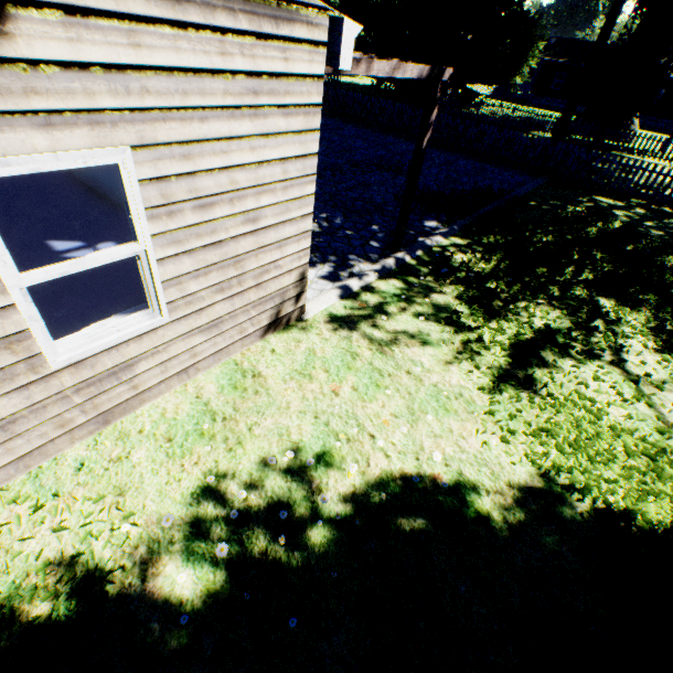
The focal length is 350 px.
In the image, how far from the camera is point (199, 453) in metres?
3.56

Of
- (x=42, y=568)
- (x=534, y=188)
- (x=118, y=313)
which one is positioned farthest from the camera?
(x=534, y=188)

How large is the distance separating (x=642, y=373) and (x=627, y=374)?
1.00 feet

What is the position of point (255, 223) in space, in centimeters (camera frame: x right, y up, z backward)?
(-89, 123, -386)

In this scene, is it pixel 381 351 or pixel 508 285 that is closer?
pixel 381 351

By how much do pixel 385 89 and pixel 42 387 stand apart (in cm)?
2637

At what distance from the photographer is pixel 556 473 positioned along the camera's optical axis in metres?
3.87

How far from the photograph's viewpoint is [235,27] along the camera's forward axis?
108 inches

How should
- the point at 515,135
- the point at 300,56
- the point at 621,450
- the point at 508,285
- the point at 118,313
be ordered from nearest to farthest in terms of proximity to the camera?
the point at 300,56, the point at 621,450, the point at 118,313, the point at 508,285, the point at 515,135

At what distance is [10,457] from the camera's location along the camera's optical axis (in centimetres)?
303

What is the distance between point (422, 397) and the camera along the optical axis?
4527mm

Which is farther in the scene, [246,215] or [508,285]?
[508,285]

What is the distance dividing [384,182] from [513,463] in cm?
998

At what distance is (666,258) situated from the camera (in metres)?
9.41

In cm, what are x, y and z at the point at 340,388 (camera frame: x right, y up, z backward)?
(5, -67, -447)

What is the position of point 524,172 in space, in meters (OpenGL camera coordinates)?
(8.02, 6.98, -15.16)

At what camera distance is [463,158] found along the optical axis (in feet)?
52.1

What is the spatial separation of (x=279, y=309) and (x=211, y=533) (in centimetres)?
285

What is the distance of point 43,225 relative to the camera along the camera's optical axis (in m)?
6.69

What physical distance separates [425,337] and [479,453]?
2.03 m

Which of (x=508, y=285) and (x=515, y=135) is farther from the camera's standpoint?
(x=515, y=135)

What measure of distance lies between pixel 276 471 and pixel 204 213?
260cm

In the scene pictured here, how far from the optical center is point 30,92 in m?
2.07
